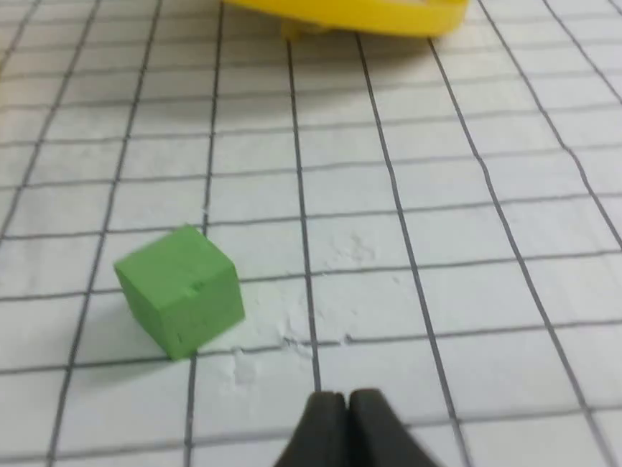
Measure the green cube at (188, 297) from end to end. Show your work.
Actual size ~ 4.3 cm
Edge pixels: (149, 243), (217, 336)
Size in the image = sqrt((217 - 149)**2 + (336 - 243)**2) = 115 px
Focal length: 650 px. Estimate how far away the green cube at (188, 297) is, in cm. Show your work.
Distance = focal length * actual size / size in the image = 650 * 4.3 / 115 = 24.3 cm
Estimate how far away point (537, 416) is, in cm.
22.0
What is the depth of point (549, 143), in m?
0.33
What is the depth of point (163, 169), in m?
0.33
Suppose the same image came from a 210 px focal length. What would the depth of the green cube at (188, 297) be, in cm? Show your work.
Distance = focal length * actual size / size in the image = 210 * 4.3 / 115 = 7.9 cm
